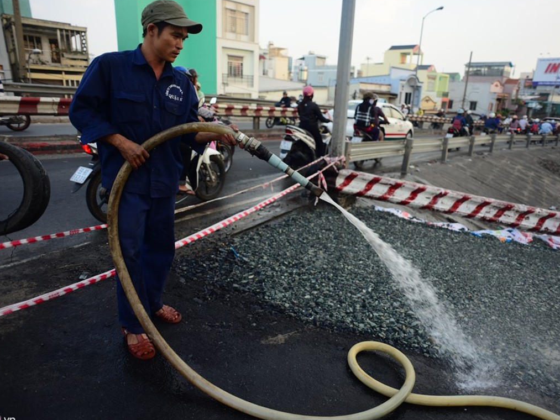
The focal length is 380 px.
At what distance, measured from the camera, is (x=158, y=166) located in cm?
252

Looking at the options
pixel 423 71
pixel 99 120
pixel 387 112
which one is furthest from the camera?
pixel 423 71

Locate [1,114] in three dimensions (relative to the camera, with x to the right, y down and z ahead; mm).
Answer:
(-5729, -1964, 7976)

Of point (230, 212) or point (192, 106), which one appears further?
point (230, 212)

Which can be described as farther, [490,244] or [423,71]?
[423,71]

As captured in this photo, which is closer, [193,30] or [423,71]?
[193,30]

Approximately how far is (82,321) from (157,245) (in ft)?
2.90

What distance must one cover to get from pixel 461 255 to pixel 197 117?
13.3 ft

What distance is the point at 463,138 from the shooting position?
1328cm

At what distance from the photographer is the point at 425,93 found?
59957mm

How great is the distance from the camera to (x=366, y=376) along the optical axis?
2.52 meters

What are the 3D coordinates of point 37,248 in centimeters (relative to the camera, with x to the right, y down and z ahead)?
(-257, 41, 407)

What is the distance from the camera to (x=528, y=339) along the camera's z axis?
10.7 feet

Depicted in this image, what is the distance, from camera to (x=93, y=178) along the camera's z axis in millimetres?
4764

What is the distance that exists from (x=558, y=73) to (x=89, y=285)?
61.9 m

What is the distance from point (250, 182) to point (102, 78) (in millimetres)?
5539

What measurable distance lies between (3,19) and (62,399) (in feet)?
109

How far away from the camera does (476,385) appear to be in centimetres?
264

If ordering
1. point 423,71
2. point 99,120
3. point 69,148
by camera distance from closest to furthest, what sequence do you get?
point 99,120 < point 69,148 < point 423,71

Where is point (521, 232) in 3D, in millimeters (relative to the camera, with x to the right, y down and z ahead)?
(4311, 401, 6628)

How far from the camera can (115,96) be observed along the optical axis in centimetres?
234

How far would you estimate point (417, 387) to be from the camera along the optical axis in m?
2.57

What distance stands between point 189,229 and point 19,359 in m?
2.62
